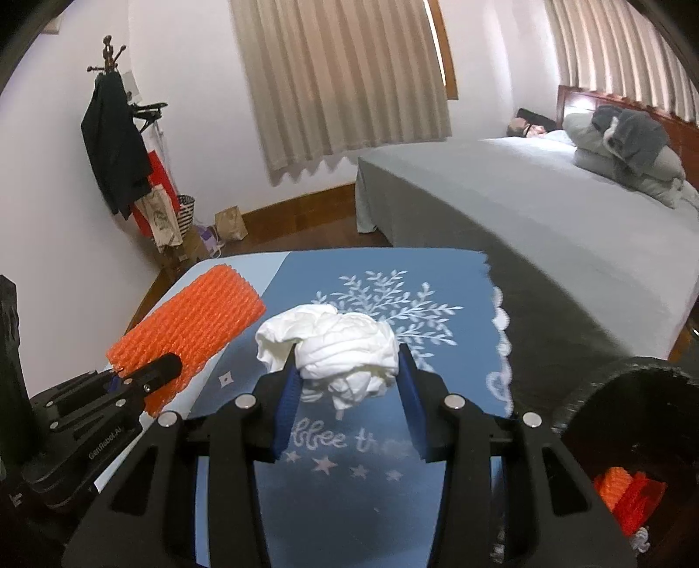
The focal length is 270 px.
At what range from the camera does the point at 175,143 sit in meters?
1.52

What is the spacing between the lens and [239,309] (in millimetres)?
186

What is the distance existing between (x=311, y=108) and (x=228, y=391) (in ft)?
6.51

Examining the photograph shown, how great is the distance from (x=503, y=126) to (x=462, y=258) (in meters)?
2.69

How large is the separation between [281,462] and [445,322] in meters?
0.22

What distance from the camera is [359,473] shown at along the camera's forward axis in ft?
0.57

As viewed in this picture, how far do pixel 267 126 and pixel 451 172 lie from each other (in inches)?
57.47

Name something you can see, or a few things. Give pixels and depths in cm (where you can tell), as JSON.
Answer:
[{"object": "crumpled white tissue wad", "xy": [337, 345], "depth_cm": 10.8}, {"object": "grey bed", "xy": [546, 219], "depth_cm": 51.4}, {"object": "black trash bin", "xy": [629, 393]}]

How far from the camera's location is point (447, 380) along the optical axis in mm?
226

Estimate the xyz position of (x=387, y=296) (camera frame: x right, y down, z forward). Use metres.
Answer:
(0.046, 0.012, 0.338)

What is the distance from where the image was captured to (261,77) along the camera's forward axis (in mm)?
1419

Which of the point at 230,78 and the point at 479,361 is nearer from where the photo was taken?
the point at 479,361

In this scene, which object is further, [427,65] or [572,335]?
[427,65]

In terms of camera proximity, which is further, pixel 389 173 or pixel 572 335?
pixel 389 173

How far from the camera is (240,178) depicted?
1860 mm

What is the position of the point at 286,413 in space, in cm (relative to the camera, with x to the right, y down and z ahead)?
(-2.2, 4.3, 8.2)

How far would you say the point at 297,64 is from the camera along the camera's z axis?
139.1 centimetres

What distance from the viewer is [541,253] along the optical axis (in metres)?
0.45
